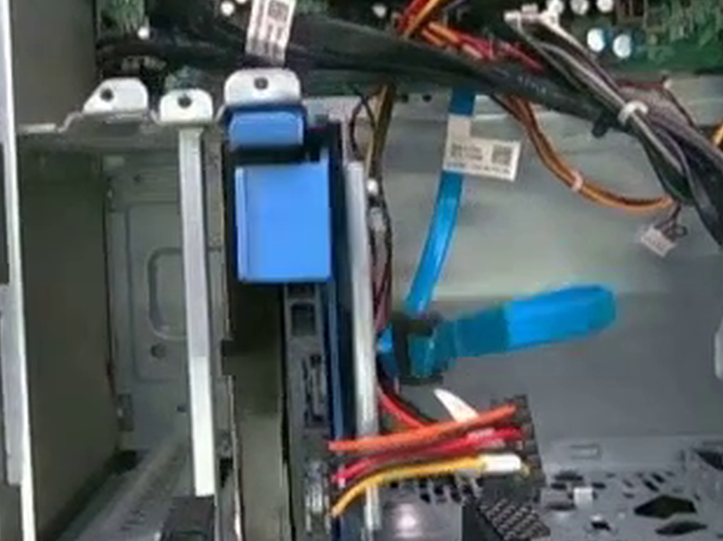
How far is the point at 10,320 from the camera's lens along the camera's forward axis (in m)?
0.20

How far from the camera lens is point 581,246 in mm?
369

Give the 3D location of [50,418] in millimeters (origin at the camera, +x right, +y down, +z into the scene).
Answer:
(-93, 44, 274)

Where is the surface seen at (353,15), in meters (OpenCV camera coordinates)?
(-0.003, -0.096, 0.343)

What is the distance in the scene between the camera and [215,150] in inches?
8.58

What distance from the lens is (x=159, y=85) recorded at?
13.34 inches

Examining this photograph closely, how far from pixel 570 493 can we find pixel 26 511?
0.670 feet

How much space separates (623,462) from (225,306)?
0.695 feet

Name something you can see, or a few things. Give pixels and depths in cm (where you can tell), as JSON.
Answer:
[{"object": "disk", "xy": [295, 220], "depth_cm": 21.1}, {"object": "blue data cable", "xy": [504, 318]}]

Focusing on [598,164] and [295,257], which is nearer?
[295,257]

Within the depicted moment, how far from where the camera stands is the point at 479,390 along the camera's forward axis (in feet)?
1.23

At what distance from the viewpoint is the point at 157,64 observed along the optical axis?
328 mm

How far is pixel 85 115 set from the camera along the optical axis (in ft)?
0.69

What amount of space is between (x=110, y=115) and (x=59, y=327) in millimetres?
110

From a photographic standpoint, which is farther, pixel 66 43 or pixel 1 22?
pixel 66 43

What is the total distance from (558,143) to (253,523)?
201 mm

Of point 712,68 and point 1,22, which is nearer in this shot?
point 1,22

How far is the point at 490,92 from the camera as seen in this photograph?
0.951 feet
